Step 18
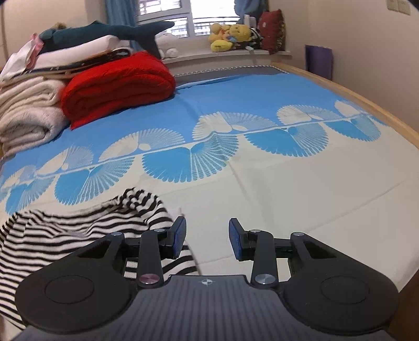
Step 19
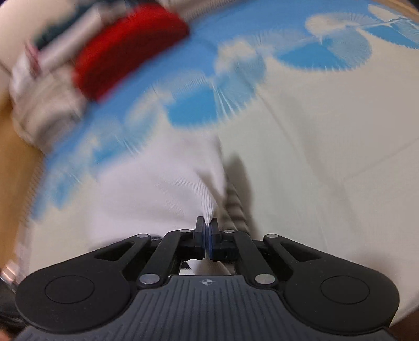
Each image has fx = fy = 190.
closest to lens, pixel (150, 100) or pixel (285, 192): Pixel (285, 192).
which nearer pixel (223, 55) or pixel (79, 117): Pixel (223, 55).
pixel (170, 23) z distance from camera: 24.6 inches.
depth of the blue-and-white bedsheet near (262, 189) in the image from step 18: 14.7 inches.
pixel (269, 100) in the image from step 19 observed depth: 12.0 inches.
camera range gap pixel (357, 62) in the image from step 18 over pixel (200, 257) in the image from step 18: 21.8 inches.
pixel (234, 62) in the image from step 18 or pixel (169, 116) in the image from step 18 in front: Pixel (169, 116) in the image from step 18.
